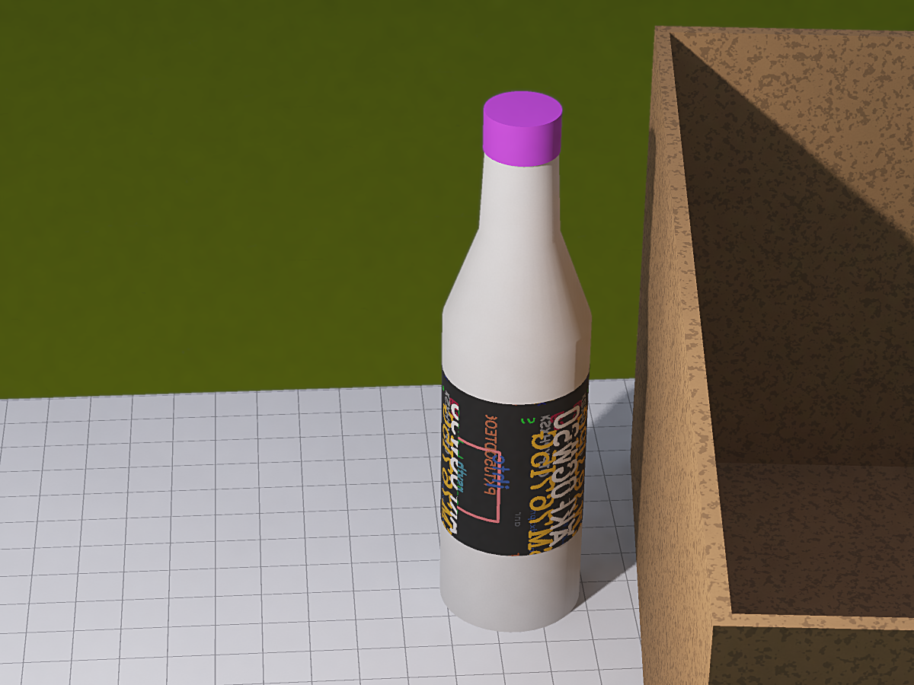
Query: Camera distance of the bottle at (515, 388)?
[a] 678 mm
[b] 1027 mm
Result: b
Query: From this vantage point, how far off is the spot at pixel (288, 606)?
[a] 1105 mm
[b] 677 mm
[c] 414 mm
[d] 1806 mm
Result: a
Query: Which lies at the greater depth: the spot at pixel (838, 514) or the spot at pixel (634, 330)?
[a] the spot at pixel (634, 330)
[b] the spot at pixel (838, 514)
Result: a
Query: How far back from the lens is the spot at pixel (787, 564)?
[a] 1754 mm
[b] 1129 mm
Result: b
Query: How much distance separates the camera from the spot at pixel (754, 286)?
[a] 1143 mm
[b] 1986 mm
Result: a
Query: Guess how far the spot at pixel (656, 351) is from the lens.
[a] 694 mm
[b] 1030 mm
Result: b
